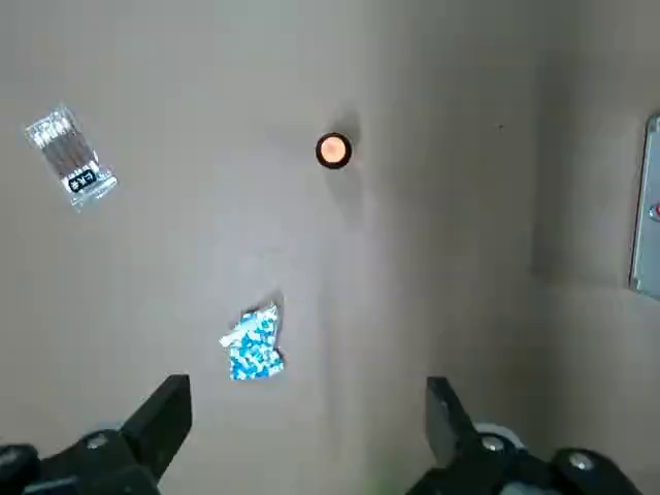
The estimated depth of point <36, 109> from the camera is 0.557 m.
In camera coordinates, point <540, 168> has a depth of 0.563 m.
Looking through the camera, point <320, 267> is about 0.596 m away.
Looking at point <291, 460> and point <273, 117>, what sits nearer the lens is point <273, 117>.
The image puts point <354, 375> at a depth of 0.630 m.
